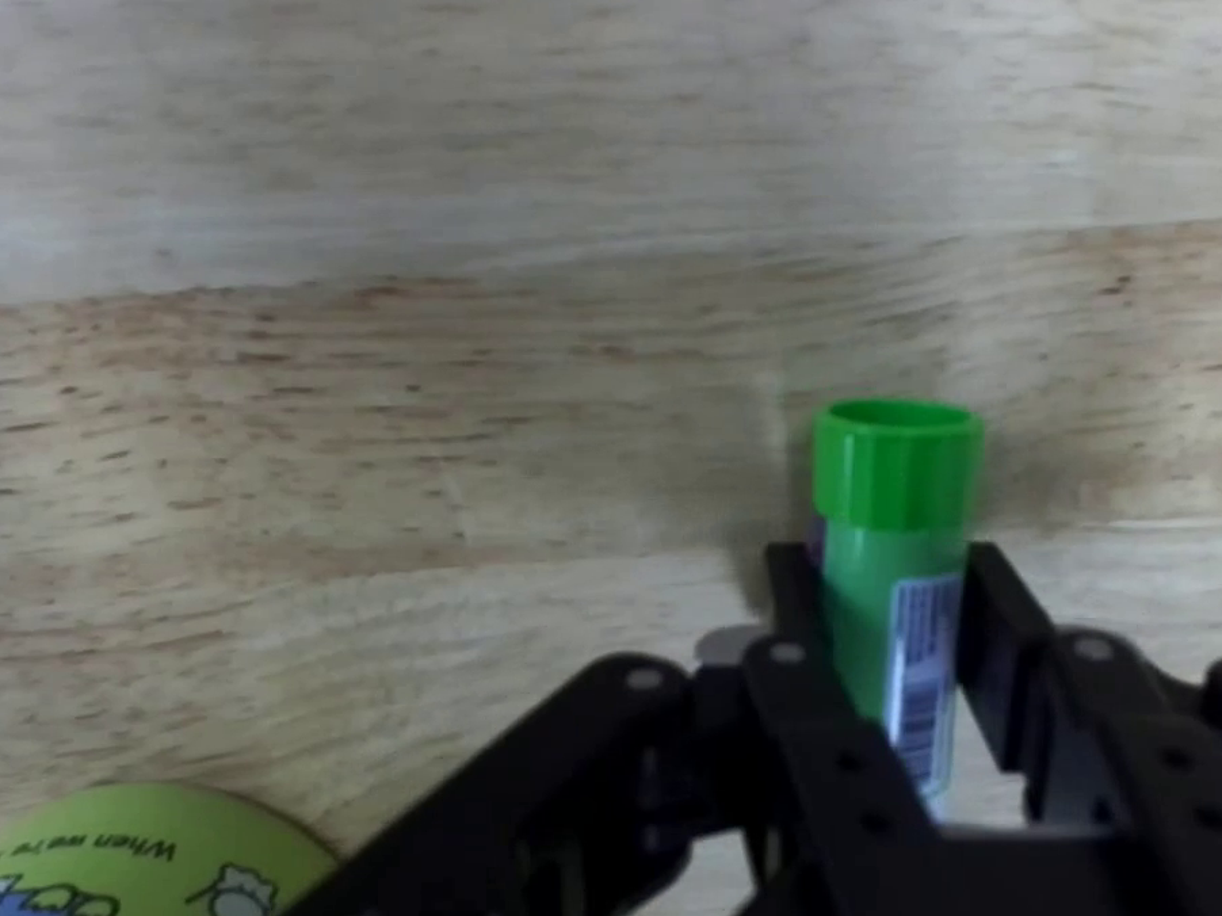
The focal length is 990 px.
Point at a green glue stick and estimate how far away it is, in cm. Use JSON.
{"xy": [898, 449], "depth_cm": 14.5}
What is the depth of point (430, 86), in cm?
15.2
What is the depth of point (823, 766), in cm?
9.7
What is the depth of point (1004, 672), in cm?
14.3
